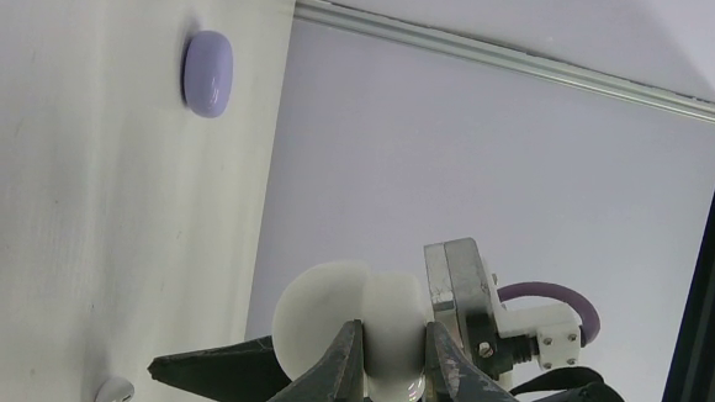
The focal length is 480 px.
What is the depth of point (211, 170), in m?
0.380
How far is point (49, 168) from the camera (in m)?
0.151
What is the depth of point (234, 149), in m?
0.462
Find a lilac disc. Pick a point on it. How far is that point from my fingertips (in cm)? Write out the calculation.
Where the fingertips would meet: pixel (394, 325), depth ≈ 14.9 cm
Lilac disc: pixel (210, 53), depth ≈ 26.7 cm
Ahead = object depth - fingertip depth = 26.7 - 14.9 = 11.8 cm
Right of the fingertips ≈ -10.5 cm
Down from the fingertips ≈ -13.6 cm
Total distance = √(ahead² + right² + down²) = √(11.8² + (-10.5)² + (-13.6)²) = 20.8 cm
